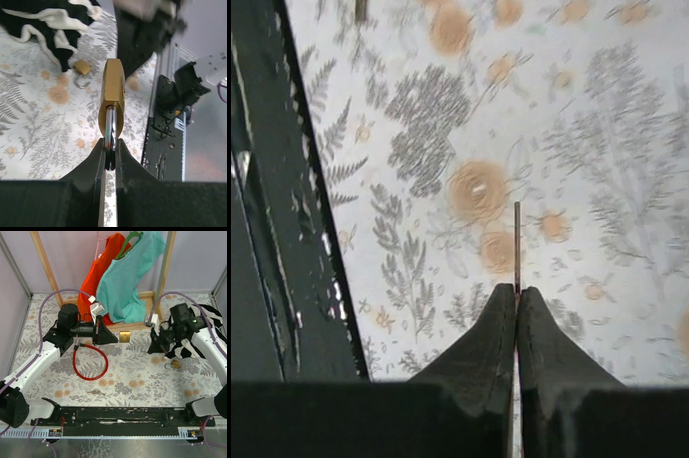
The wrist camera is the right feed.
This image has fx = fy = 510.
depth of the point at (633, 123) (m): 0.293
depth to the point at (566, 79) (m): 0.307
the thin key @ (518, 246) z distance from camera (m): 0.321
